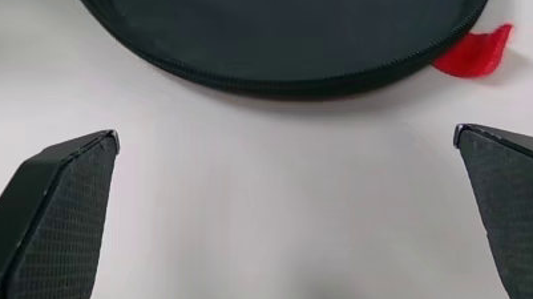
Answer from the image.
Along whichever side is longest, how long is the red tag, in m? Leave out the unit.
0.028
What's the range from the camera to the red tag, in m? Leave out the unit.
0.207
